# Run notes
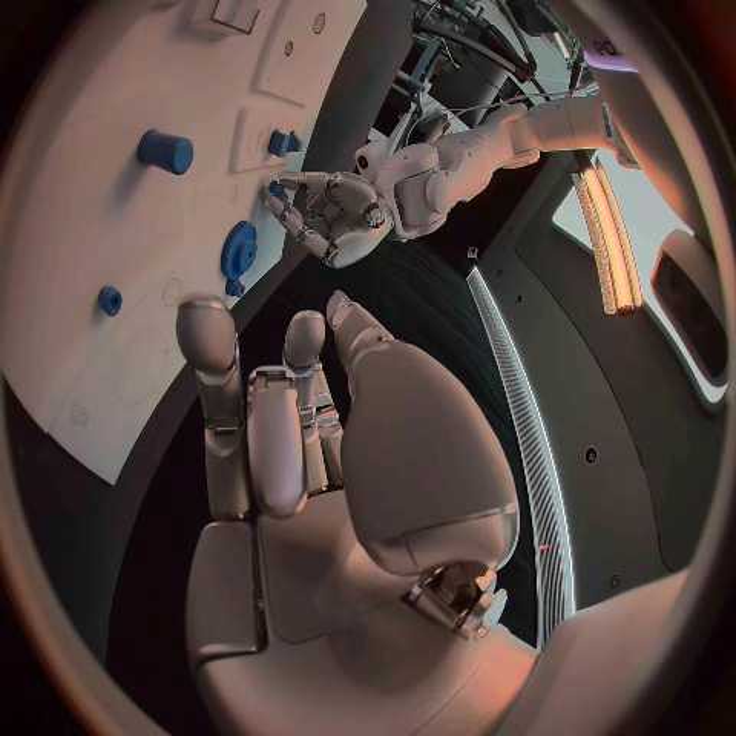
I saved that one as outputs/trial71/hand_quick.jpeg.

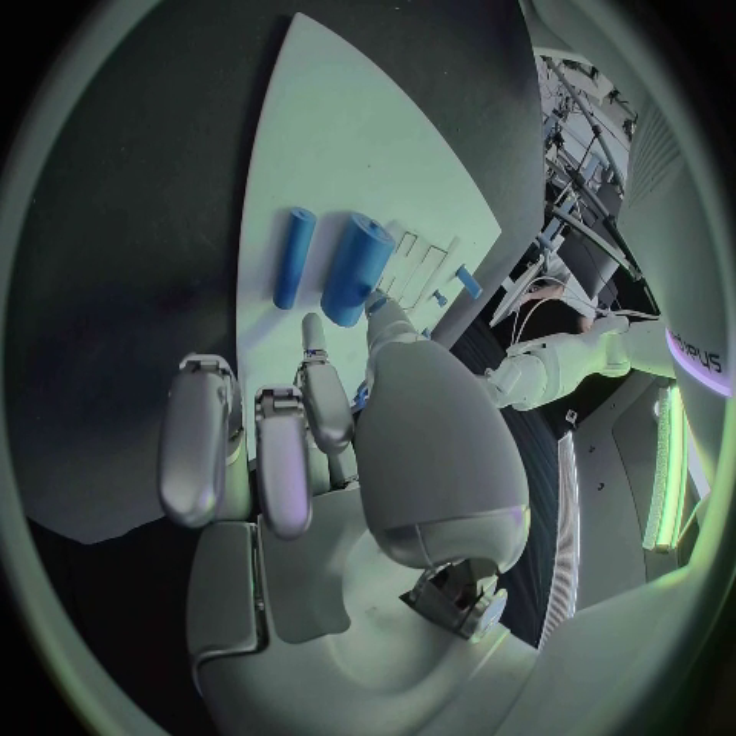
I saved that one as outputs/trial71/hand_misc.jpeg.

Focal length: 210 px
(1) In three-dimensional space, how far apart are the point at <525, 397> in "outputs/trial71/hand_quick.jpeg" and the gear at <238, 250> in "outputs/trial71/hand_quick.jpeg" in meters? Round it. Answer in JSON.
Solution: {"value_m": 2.2}
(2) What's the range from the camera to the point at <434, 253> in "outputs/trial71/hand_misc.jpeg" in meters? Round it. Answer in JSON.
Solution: {"value_m": 0.2}
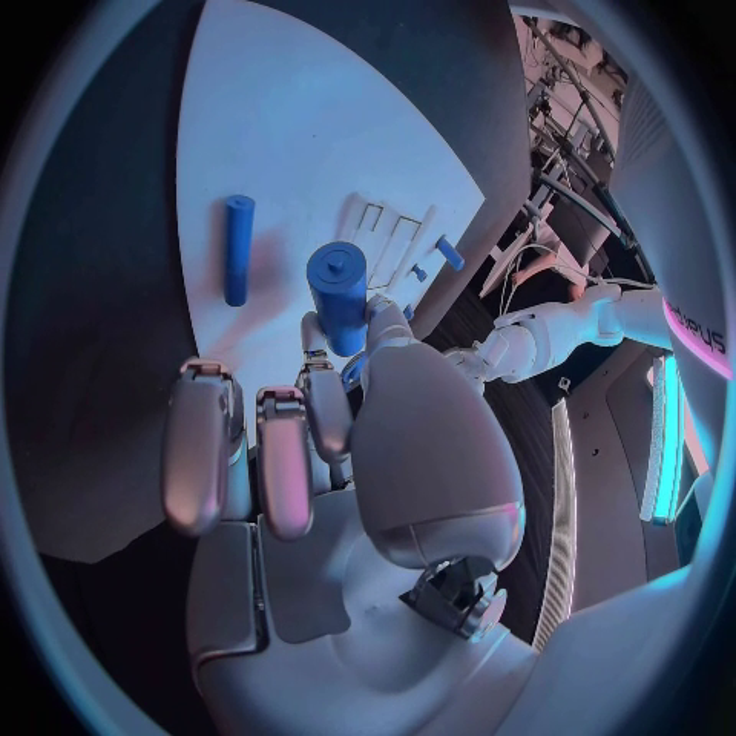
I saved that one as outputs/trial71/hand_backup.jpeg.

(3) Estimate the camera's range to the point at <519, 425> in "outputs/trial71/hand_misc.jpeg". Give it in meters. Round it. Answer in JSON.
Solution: {"value_m": 1.7}
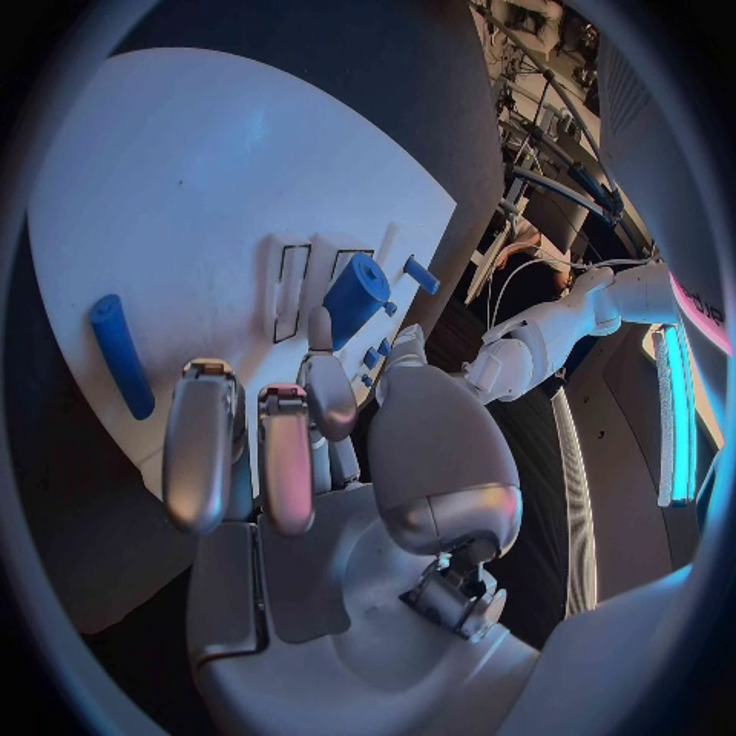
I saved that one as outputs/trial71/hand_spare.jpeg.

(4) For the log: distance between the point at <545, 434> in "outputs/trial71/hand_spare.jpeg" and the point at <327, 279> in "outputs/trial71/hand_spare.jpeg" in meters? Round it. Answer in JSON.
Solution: {"value_m": 2.6}
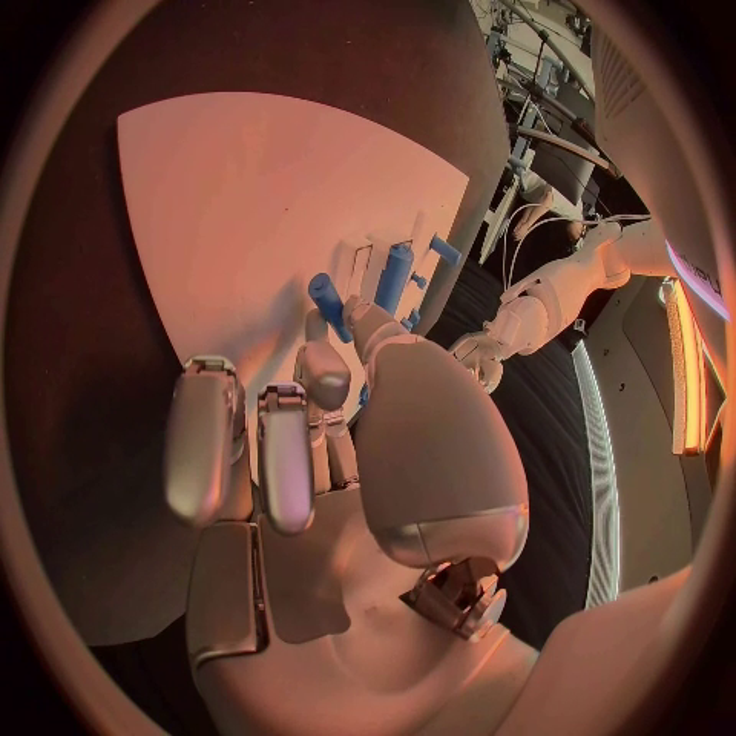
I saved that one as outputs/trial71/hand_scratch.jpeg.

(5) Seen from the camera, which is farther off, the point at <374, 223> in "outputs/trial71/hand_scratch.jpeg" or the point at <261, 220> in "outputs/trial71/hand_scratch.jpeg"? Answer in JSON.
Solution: {"value": "point at <374, 223> in \"outputs/trial71/hand_scratch.jpeg\""}
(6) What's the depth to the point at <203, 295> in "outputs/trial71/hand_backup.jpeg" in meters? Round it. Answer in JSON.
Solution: {"value_m": 0.1}
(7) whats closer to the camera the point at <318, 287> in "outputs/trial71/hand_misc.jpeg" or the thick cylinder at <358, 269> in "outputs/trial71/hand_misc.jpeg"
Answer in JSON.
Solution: {"value": "thick cylinder at <358, 269> in \"outputs/trial71/hand_misc.jpeg\""}
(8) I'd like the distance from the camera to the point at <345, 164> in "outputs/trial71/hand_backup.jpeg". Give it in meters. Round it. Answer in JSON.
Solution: {"value_m": 0.1}
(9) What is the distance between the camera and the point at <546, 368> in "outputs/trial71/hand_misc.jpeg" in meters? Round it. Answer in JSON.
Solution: {"value_m": 0.3}
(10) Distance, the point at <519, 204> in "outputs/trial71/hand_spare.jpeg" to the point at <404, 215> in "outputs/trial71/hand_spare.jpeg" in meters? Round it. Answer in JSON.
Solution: {"value_m": 1.4}
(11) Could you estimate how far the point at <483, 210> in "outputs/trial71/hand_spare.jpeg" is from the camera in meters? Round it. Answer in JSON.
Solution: {"value_m": 0.4}
